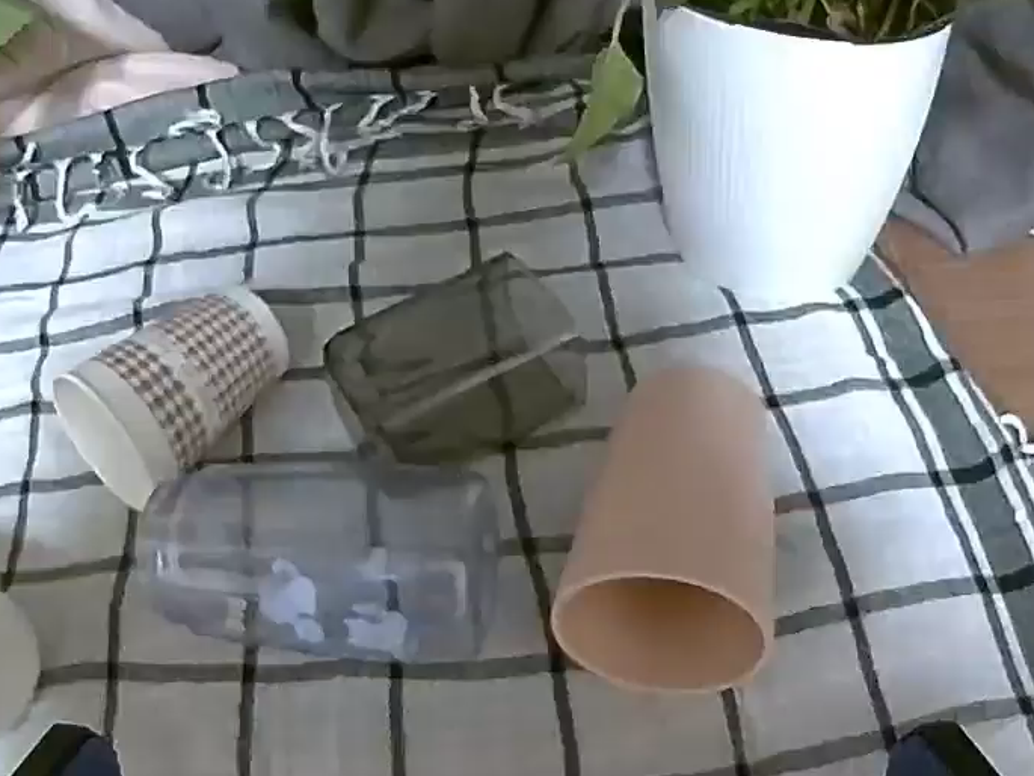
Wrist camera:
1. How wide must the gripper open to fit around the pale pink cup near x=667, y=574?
2.6 inches
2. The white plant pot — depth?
14.2 inches
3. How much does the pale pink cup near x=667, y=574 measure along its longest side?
4.8 inches
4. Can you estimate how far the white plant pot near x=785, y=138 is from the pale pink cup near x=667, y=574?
7.9 inches
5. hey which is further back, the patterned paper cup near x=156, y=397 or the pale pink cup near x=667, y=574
The patterned paper cup
